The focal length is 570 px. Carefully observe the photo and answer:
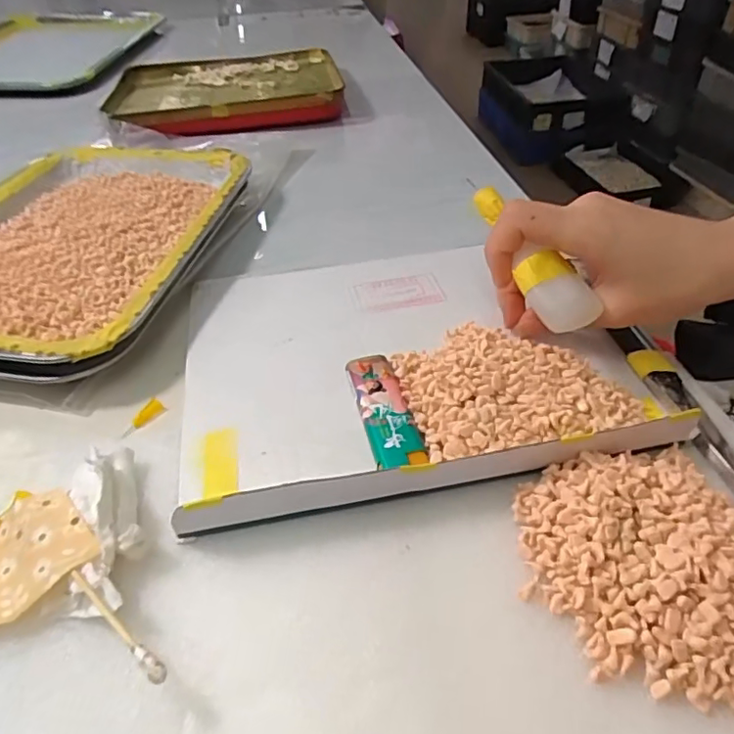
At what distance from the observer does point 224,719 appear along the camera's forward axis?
0.632 feet

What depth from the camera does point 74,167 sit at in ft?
1.584

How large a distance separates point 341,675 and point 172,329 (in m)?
0.235

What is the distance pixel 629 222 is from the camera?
27.1cm

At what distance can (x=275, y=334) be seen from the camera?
13.32 inches

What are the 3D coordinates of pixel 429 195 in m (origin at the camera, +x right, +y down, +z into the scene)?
(0.053, -0.146, 0.482)

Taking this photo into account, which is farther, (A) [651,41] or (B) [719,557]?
(A) [651,41]

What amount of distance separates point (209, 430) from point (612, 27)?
2629 mm

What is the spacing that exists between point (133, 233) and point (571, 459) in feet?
1.050

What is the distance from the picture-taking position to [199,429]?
28.3 cm

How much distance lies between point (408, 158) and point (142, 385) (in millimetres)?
331

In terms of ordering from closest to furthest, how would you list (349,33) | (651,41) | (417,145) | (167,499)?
1. (167,499)
2. (417,145)
3. (349,33)
4. (651,41)

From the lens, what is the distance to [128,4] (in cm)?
109.8

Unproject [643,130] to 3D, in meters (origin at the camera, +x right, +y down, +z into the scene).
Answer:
(1.016, -0.868, 2.089)

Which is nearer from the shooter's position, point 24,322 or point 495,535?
point 495,535

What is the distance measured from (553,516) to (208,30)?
37.76 inches

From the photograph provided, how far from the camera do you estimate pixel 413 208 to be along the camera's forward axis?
47.9 cm

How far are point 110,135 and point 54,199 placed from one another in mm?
128

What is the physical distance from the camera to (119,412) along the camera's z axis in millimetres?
305

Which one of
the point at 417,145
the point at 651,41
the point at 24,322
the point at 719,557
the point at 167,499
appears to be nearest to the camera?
the point at 719,557

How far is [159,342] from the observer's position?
35.1 centimetres

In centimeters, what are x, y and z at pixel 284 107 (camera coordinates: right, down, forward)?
(-8.2, -25.7, 56.2)
